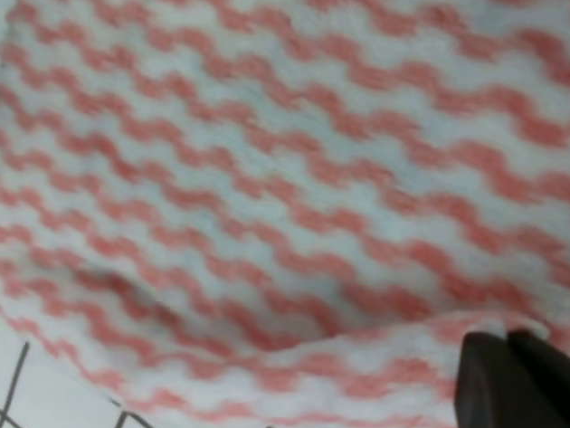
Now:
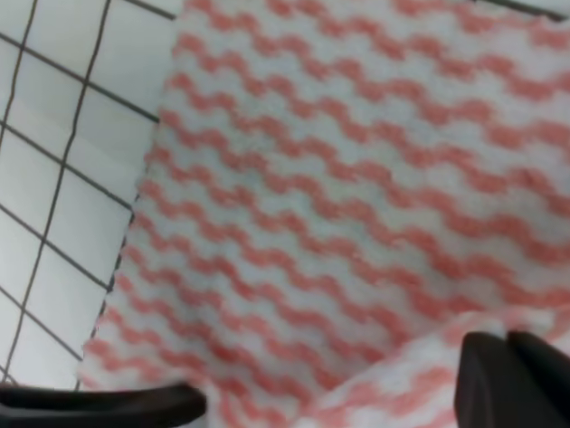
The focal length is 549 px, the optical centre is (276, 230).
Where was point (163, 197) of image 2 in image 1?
[29, 65]
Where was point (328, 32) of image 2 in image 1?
out of view
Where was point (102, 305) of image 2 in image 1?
out of view
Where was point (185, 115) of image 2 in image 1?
out of view
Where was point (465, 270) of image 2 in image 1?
[370, 127]
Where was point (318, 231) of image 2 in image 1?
[208, 93]
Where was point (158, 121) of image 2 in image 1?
out of view
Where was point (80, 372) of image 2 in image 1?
out of view
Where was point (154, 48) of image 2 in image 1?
out of view
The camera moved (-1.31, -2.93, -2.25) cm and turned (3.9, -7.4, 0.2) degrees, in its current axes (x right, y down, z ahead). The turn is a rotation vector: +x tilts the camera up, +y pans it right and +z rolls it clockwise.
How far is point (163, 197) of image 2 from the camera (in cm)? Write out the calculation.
Match in image 1: (29, 65)
Lens distortion: small
Without the rotation = (29, 65) rotated by (-3.9, 7.4, -0.2) degrees = (113, 112)
Shift in y = 112 - 197 = -85 px
Pixels from centre = 112 - 230 = -118 px
Depth = (focal length * move down - pixels from centre * move ahead) / shift = (549 * (-2.93) - (-118) * (-2.25)) / (-85) = (-1608.57 - 265.5) / (-85) = -1874.07 / (-85) = 22.0 cm
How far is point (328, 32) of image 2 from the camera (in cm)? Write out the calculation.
Match in image 1: out of view, so can't triangulate
Depth by eye: about 18.5 cm
